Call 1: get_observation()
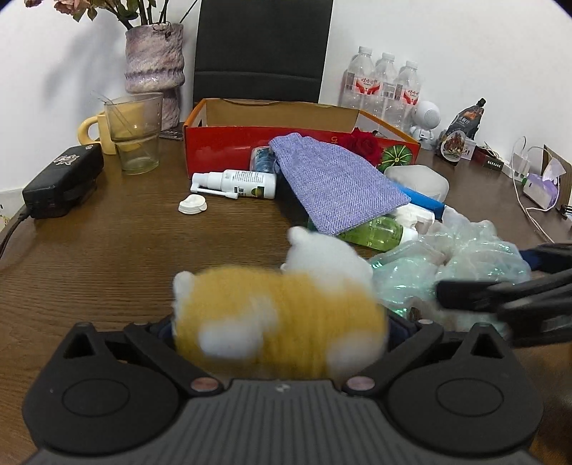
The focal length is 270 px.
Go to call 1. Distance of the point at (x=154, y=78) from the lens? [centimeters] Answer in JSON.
{"answer_cm": 39.7}
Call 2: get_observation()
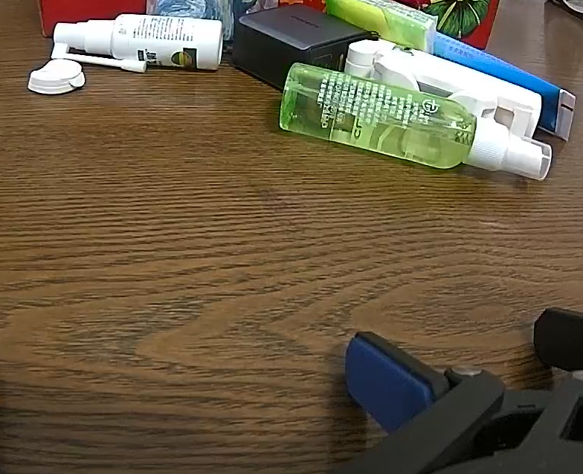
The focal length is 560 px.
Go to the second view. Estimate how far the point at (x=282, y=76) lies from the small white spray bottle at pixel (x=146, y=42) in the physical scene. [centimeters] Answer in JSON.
{"answer_cm": 7.5}
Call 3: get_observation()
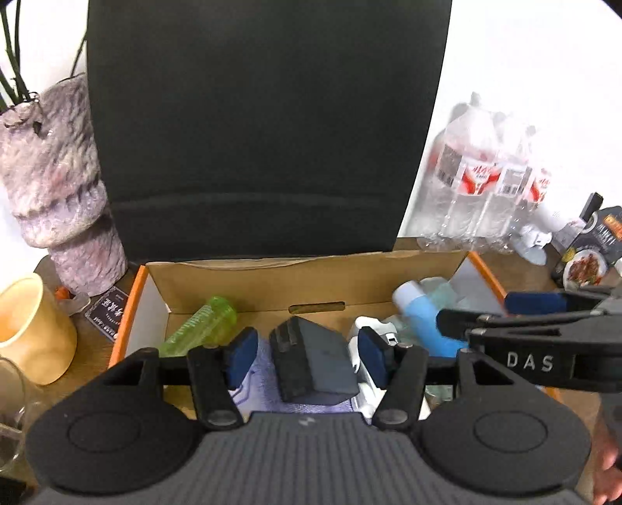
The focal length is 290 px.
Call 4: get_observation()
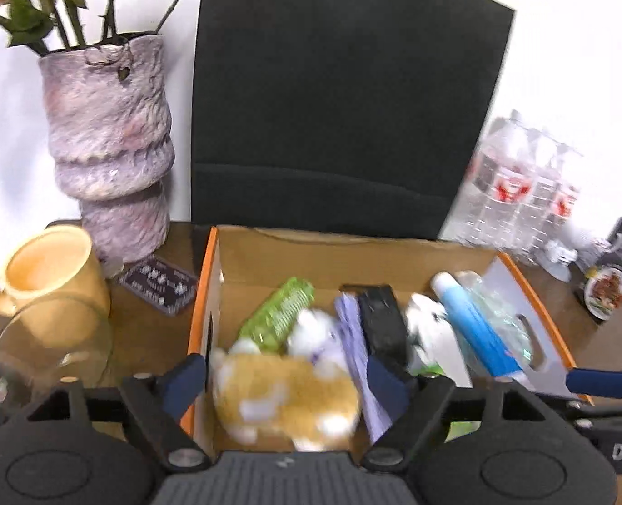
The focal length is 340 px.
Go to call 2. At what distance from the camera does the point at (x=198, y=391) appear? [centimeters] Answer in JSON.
{"answer_cm": 14.7}
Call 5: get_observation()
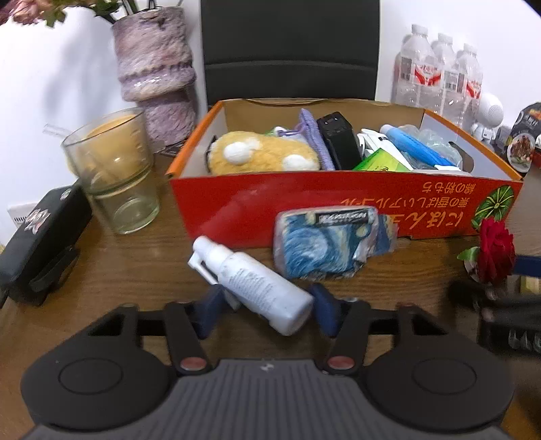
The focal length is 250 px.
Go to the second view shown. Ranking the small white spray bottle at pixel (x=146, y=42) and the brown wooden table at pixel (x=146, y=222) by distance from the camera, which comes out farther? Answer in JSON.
{"answer": "small white spray bottle"}
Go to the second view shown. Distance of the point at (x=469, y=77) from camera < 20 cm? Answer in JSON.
{"answer": false}
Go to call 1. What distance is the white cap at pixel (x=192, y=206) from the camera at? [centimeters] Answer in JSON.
{"answer_cm": 25.4}
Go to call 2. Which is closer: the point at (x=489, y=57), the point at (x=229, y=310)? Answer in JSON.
{"answer": "point at (x=229, y=310)"}
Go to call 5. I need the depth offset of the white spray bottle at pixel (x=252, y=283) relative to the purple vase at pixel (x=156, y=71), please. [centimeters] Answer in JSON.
{"answer_cm": -14.5}
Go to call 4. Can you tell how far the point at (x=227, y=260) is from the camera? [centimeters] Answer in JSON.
{"answer_cm": 31.9}
